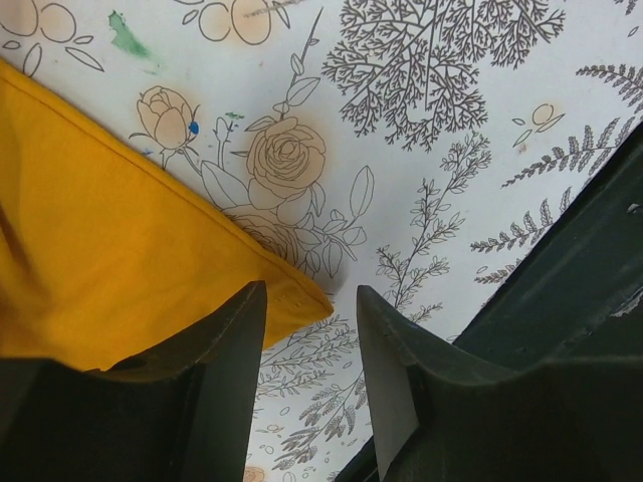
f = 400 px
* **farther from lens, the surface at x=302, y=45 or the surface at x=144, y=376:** The surface at x=302, y=45
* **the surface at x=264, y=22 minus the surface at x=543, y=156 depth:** -4 centimeters
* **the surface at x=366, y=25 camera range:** 11 centimeters
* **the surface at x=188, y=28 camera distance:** 11 centimeters
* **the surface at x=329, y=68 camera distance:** 12 centimeters
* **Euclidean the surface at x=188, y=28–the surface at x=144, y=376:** 9 centimeters
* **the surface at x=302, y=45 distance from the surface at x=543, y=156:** 10 centimeters
